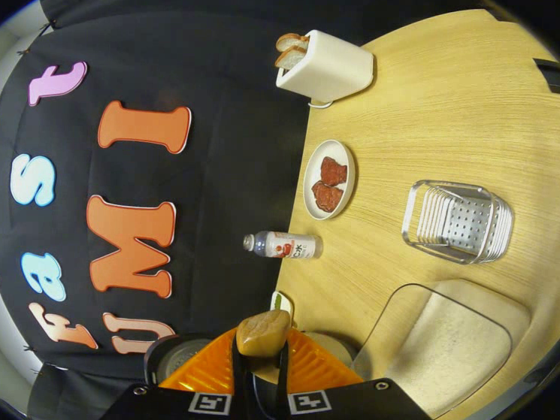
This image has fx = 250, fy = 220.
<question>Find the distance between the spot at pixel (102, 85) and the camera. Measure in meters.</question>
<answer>0.475</answer>
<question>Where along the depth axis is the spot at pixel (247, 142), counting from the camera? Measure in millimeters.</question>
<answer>669</answer>
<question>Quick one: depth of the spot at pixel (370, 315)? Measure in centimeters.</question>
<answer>36.7</answer>
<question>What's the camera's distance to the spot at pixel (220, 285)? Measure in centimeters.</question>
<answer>73.9</answer>
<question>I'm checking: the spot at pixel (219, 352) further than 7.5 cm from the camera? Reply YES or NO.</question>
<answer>YES</answer>
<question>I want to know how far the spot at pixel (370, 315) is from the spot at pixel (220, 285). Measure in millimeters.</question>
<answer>520</answer>
